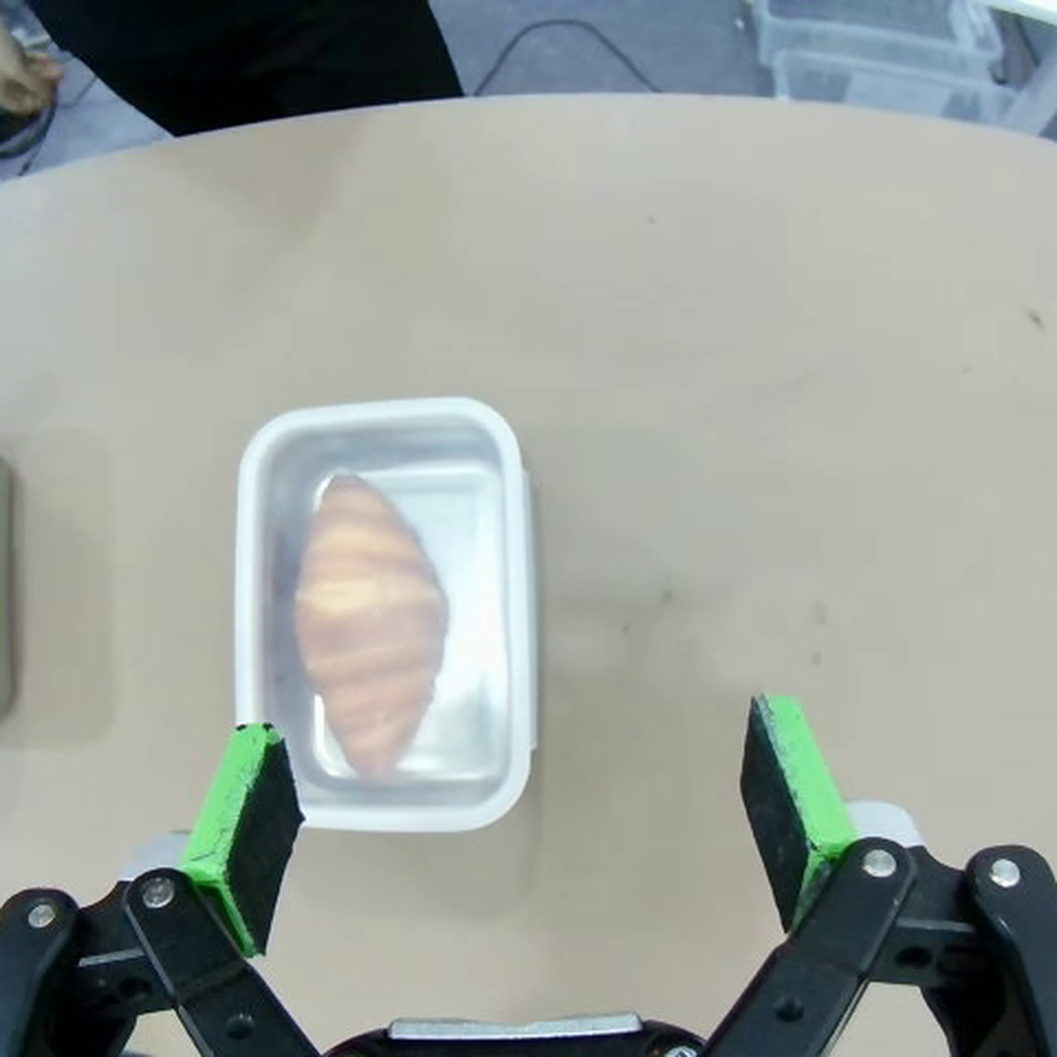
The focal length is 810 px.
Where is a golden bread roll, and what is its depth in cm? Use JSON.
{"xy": [368, 604], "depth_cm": 35.9}
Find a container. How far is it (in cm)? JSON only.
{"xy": [443, 463], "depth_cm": 40.3}
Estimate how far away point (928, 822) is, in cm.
35.7
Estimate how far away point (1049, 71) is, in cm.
57.2
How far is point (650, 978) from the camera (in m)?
0.364
